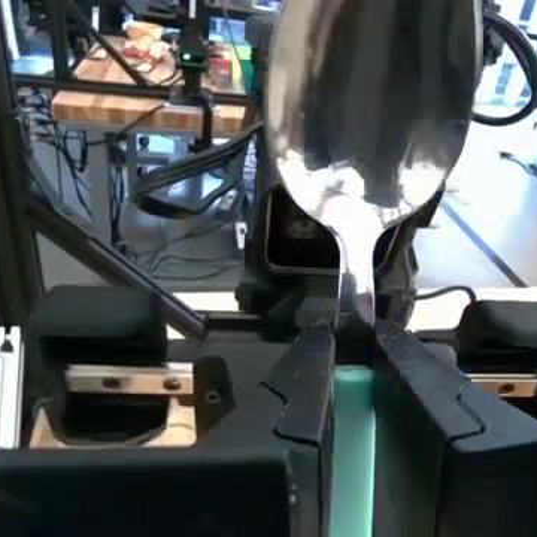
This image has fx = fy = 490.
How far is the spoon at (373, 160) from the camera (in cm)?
10.6
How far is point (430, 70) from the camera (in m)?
0.099
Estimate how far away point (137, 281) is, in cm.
41.8
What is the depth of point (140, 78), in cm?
148.0
